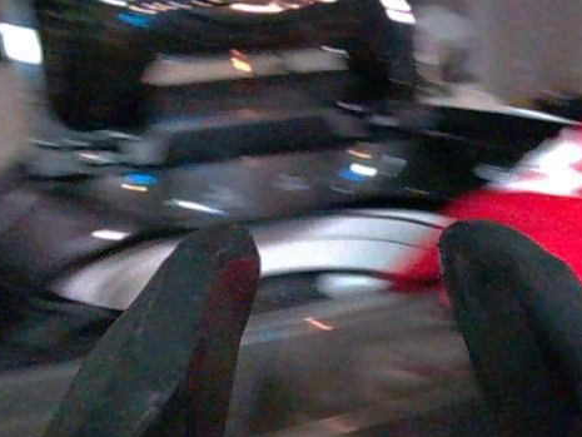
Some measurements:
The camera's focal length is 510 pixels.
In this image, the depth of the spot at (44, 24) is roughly 20.3 inches.
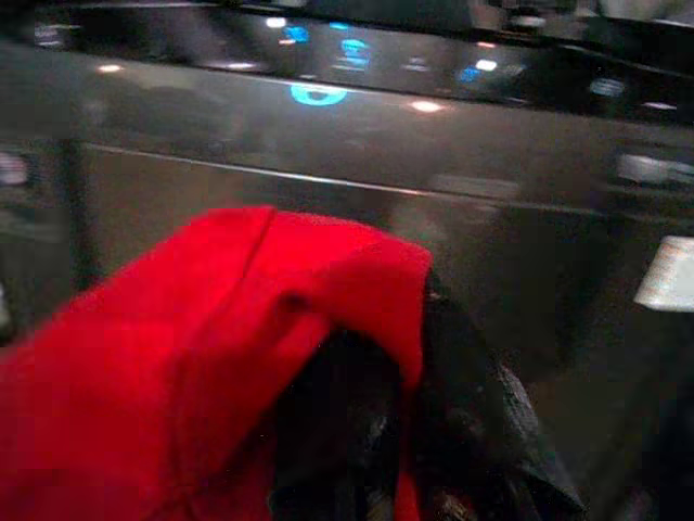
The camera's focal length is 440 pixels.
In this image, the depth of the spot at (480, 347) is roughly 2.5 inches.
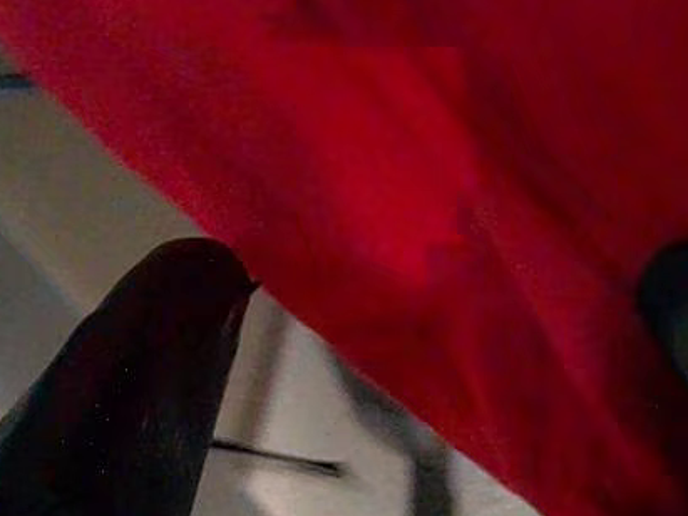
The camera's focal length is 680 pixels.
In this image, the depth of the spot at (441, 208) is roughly 3.8 inches.
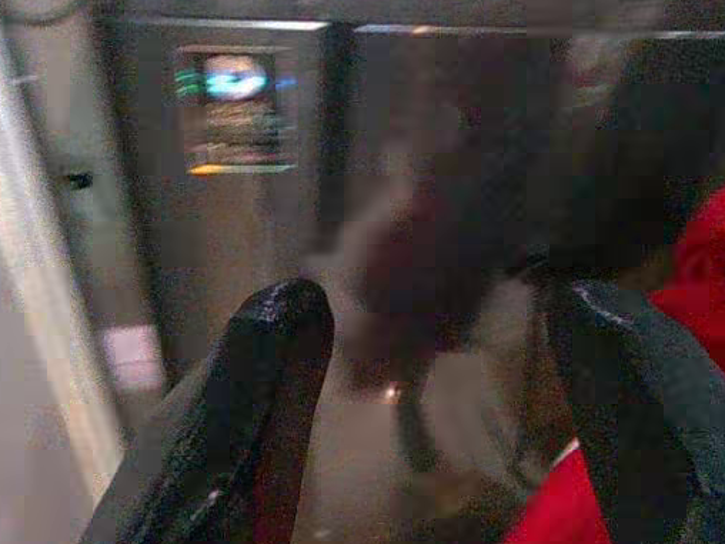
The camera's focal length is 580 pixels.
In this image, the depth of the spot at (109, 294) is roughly 11.8 inches.
